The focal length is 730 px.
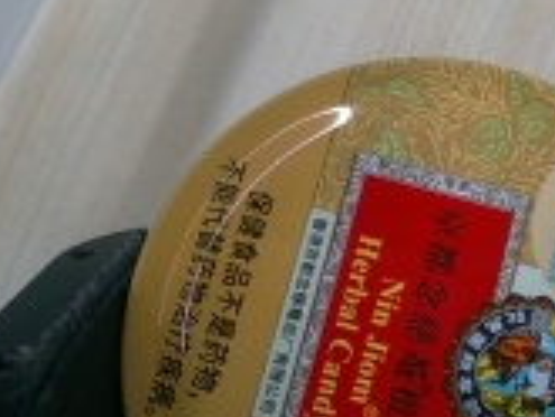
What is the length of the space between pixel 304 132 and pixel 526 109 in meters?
0.024

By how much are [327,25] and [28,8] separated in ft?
0.207

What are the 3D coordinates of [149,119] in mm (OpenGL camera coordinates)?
(-26, 18, -152)

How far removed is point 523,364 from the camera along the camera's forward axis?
72 millimetres

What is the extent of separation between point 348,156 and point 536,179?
0.066 ft

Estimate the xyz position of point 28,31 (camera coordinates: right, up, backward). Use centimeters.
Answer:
(-5.1, 3.7, -15.9)

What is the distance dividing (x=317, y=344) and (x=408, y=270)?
0.040 feet

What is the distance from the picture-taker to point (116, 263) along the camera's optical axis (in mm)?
88

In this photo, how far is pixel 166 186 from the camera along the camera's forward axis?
0.487 feet

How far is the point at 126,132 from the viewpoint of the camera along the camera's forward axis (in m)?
0.152

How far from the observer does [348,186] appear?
0.077m

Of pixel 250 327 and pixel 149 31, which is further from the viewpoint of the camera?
pixel 149 31

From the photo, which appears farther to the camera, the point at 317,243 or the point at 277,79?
the point at 277,79

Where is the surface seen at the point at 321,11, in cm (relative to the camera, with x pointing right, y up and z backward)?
(1.0, 4.2, -15.5)

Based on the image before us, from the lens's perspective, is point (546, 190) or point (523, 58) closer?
point (546, 190)

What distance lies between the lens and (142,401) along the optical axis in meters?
0.079

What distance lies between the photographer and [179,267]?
79 mm

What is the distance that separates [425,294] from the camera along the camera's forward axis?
7.4 centimetres

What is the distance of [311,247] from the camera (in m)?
0.077

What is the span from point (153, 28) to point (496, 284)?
0.351 feet

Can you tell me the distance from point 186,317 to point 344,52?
0.294ft
